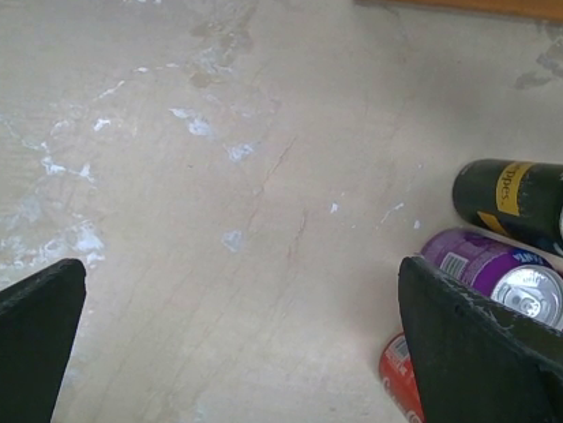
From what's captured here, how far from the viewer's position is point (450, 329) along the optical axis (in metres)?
0.108

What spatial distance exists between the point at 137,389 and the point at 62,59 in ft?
0.859

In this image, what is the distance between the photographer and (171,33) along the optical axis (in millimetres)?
392

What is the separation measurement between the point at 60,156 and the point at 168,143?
81 mm

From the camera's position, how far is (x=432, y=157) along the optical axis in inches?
17.11

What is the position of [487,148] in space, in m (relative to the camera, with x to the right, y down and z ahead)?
(0.171, -0.053, 0.440)

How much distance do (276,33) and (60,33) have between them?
161 millimetres

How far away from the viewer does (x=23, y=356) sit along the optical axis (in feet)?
0.371

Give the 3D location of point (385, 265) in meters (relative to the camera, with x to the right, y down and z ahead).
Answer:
(0.085, 0.044, 0.441)

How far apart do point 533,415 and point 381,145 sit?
0.364 metres

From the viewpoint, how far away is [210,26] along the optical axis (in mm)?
396

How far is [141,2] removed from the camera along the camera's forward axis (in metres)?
0.386

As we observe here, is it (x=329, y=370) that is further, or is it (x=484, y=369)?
(x=329, y=370)

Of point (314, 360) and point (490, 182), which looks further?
point (314, 360)

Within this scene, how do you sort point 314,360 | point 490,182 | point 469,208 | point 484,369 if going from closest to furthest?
point 484,369, point 490,182, point 469,208, point 314,360

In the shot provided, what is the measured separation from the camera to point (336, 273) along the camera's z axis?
0.436 metres

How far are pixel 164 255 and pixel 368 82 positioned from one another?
0.211 meters

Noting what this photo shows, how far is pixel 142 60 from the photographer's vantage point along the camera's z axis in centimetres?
39.2

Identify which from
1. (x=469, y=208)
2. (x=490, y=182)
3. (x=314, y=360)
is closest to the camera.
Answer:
(x=490, y=182)

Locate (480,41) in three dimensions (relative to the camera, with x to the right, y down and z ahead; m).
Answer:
(0.163, -0.139, 0.427)

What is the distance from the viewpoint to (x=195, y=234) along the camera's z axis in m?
0.415

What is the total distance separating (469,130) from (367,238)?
123 mm
